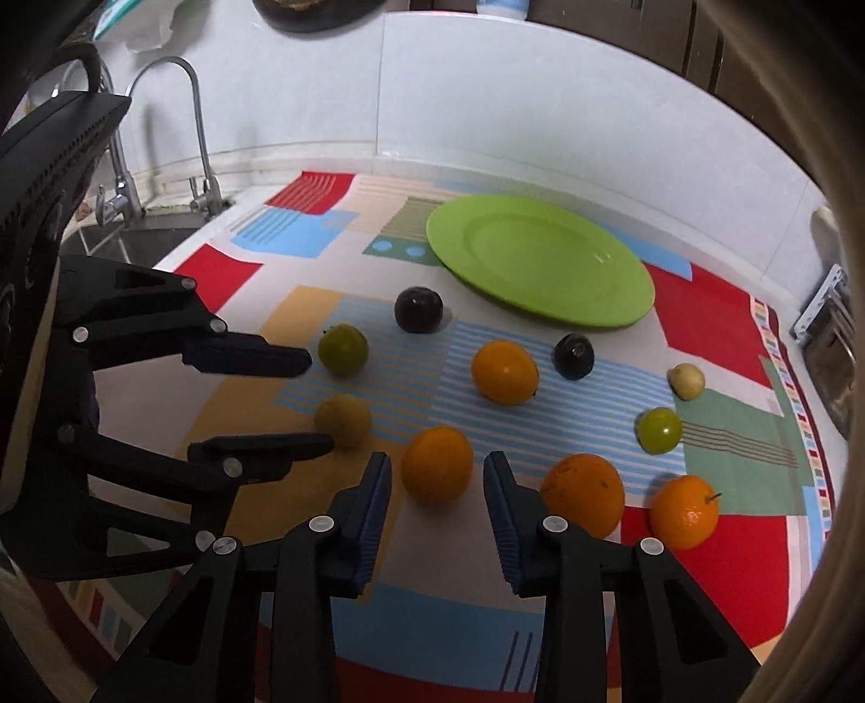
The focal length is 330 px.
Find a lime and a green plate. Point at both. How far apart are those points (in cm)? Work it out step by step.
Lime: pixel (344, 350), depth ~ 17.0 cm
Green plate: pixel (527, 252), depth ~ 28.5 cm
Gap in the image plane ~ 16.4 cm
Depth gap = 28.5 - 17.0 = 11.5 cm
Straight-line distance = sqrt(gap in the image plane**2 + depth gap**2) = sqrt(16.4**2 + 11.5**2) = 20.0 cm
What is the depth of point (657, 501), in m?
0.132
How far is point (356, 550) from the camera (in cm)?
7.1
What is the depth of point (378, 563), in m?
0.122
